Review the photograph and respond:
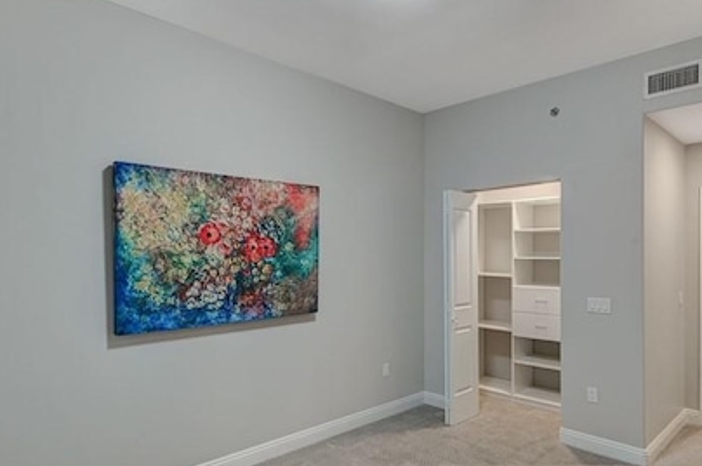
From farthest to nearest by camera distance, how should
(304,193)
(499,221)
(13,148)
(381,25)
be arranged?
(499,221) → (304,193) → (381,25) → (13,148)

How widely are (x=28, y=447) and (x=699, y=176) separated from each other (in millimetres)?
5298

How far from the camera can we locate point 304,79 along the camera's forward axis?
3.85 meters

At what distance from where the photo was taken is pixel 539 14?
9.61 feet

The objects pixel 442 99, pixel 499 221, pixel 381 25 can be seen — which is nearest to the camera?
pixel 381 25

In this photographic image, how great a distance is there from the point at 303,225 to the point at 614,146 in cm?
232

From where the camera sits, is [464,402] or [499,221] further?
[499,221]

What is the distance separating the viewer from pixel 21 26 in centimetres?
250

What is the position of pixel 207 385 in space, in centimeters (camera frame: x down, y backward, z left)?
(100, -313, 94)

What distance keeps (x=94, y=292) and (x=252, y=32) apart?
1848 millimetres

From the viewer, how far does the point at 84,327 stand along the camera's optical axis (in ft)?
8.62

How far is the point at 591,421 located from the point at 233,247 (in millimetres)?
2929

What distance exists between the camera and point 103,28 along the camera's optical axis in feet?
9.16

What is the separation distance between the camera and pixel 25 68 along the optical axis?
8.18 ft

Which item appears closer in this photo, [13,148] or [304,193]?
[13,148]

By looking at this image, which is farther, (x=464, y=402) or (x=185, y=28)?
(x=464, y=402)

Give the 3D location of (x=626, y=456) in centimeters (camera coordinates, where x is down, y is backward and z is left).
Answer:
(159, -344, -195)

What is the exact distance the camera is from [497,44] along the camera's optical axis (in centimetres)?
333

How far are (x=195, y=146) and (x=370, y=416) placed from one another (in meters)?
2.67

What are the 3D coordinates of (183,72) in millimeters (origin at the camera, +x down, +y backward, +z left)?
(-1001, -3129, 1058)

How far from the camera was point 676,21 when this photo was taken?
9.97 feet

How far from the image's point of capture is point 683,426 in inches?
163

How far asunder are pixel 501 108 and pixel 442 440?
2797 millimetres
